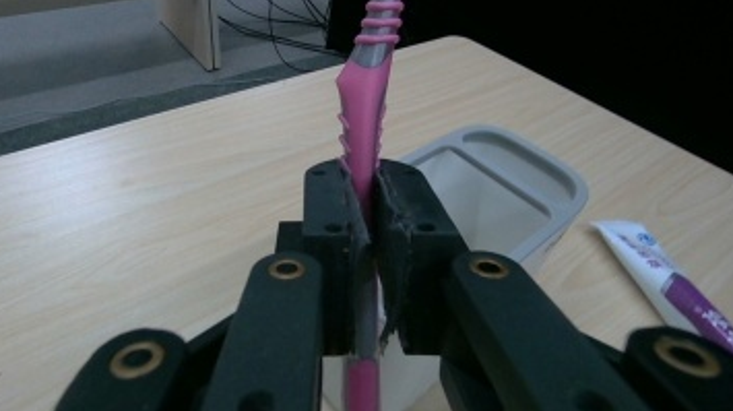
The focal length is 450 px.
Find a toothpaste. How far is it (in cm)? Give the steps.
Pixel: (686, 312)
Endpoints: (661, 312), (693, 283)
Apparent span = sqrt((693 - 661)**2 + (312 - 283)**2) = 43 px
Physical span ~ 2.9 cm
Distance = focal length * physical span / apparent span = 450 * 2.9 / 43 = 30.3 cm
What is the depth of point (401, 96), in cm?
51.5
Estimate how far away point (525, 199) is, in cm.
22.9
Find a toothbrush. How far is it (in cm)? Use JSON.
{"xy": [362, 79], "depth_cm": 9.2}
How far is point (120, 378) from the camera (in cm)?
5.3
